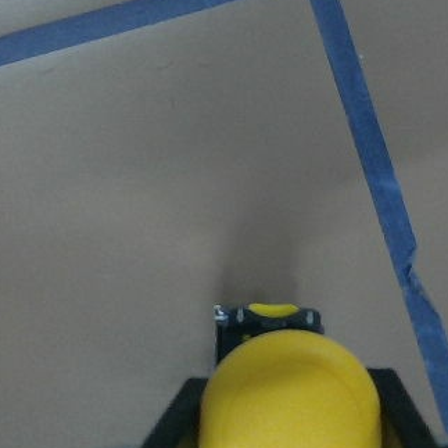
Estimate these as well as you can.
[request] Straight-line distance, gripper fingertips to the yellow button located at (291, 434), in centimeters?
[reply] The fingertips are 2.5 centimeters from the yellow button located at (291, 434).
